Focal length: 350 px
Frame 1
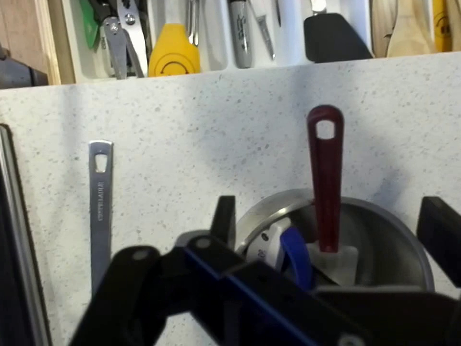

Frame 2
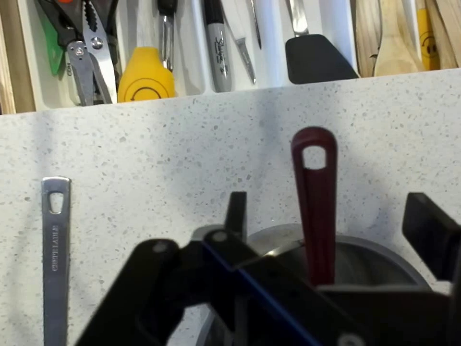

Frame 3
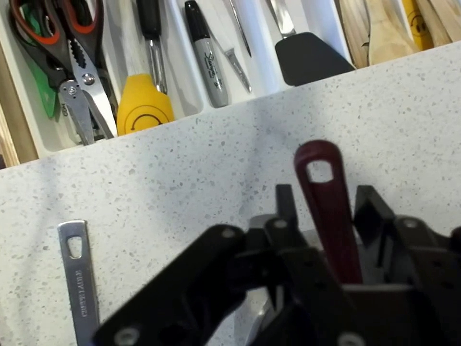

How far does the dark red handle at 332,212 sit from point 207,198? About 15.0 cm apart.
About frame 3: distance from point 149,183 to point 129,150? roughly 3.1 cm
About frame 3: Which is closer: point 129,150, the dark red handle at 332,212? It looks like the dark red handle at 332,212 is nearer.
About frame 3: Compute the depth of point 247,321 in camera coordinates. Somewhere near 29.5 cm.
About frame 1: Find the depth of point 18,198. It's roughly 33.3 cm from the lens.
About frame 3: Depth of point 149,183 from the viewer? Point 149,183 sits about 29.5 cm away.
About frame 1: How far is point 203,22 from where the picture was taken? Maybe 48.1 cm.
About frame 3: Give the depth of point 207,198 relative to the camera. Roughly 29.8 cm from the viewpoint.
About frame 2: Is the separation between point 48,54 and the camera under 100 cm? Yep
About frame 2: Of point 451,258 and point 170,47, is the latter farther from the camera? Yep
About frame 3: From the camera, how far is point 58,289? It's about 28.6 cm away.
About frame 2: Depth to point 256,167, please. Looks like 31.2 cm.
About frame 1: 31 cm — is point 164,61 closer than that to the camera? Nope
